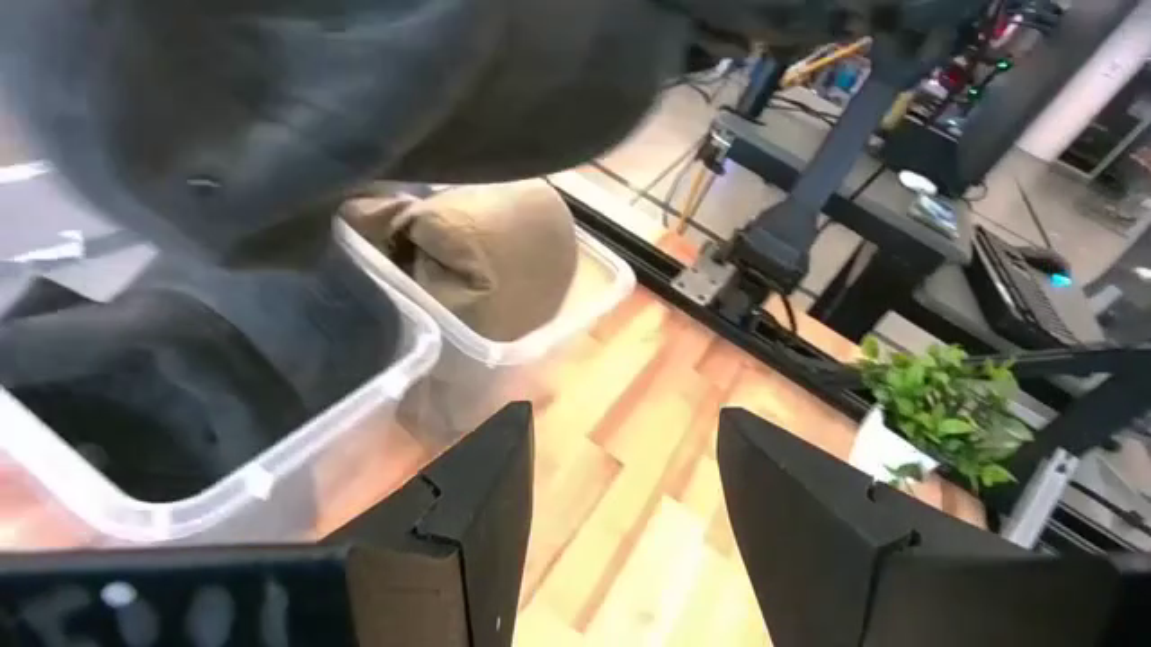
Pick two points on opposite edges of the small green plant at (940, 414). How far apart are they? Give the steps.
Actual span ≈ 11.2 cm
Endpoints: (928, 454), (960, 349)
Apparent span = √((960 − 928)² + (454 − 349)²) = 110 px
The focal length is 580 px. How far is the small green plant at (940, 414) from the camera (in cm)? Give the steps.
Depth = focal length × actual span ÷ apparent span = 580 × 11.2 ÷ 110 = 59.1 cm
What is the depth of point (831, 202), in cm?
101.4
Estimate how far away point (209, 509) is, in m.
0.249
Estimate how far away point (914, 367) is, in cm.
58.1
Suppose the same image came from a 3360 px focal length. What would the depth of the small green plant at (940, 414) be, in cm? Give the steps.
Depth = focal length × actual span ÷ apparent span = 3360 × 11.2 ÷ 110 = 342.1 cm
